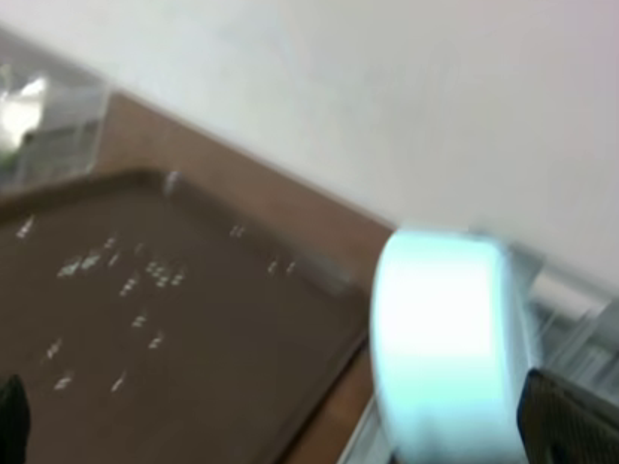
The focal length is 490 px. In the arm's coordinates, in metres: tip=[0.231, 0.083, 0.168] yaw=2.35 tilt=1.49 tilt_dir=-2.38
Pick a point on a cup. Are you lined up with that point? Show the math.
Cup: pixel (448, 348)
Where the gripper would land, going straight down: below the picture
Error right in the picture ≈ 0.082 m
Error up in the picture ≈ 0.081 m
Picture right, in the arm's axes = (cos(yaw), sin(yaw)) = (cos(2.35), sin(2.35)) = (-0.703, 0.711)
Picture up, in the arm's axes = (-sin(yaw), cos(yaw)) = (-0.711, -0.703)
Move = error right · picture right + error up · picture up = 0.082 · (-0.703, 0.711) + 0.081 · (-0.711, -0.703) = (-0.115, 0.001) m
Goal = tip + move = (0.231, 0.083) + (-0.115, 0.001) = (0.116, 0.084) m
Length of the move = √((-0.115)² + 0.001²) = 0.115 m
Lined up (within 0.02 m)? 0.115 ≥ 0.02, so no
